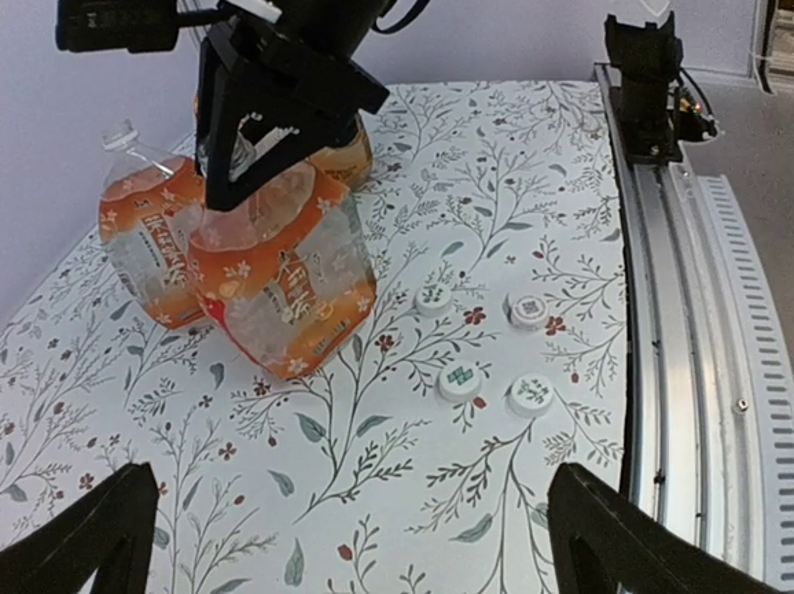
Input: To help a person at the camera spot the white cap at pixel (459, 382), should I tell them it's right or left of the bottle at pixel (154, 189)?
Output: right
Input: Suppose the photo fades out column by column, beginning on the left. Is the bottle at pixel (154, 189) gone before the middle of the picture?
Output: yes
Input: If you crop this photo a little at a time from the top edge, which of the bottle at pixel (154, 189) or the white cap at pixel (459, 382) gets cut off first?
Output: the bottle
